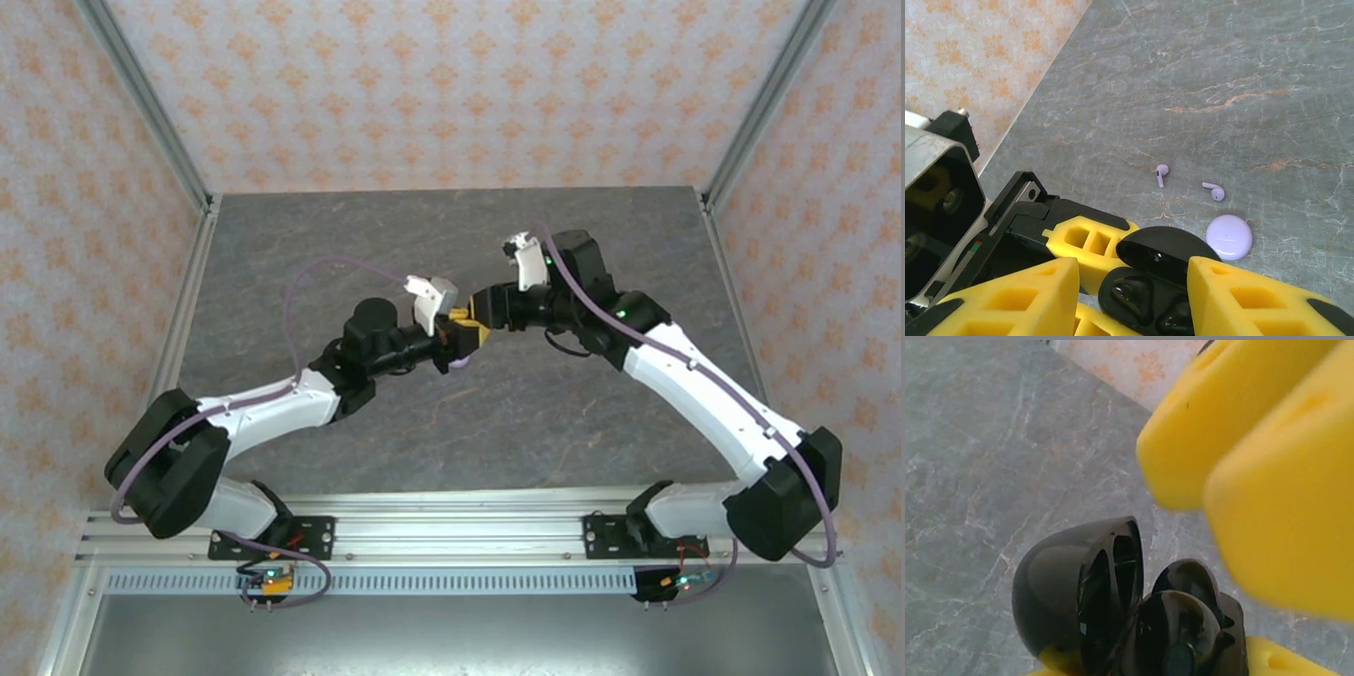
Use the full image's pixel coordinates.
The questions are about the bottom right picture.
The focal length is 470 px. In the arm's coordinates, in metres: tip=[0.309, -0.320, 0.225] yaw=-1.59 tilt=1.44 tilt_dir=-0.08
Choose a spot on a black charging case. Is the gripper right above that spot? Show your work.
Black charging case: at (1176, 668)
Where the gripper would land: (1174, 669)
Offset right in the image ≈ -0.010 m
Offset up in the image ≈ -0.017 m
Image right, in the arm's axes = (cos(yaw), sin(yaw)) = (cos(-1.59), sin(-1.59)) = (-0.019, -1.000)
Image up, in the arm's axes = (-sin(yaw), cos(yaw)) = (1.000, -0.019)
Move = offset right × image right + offset up × image up = -0.010 × (-0.019, -1.000) + (-0.017) × (1.000, -0.019) = (-0.017, 0.010) m
Target = tip + move = (0.309, -0.320) + (-0.017, 0.010) = (0.292, -0.310) m
Length of the move = √((-0.017)² + 0.010²) = 0.01972 m
Lined up (within 0.02 m)? 0.01972 < 0.02, so yes
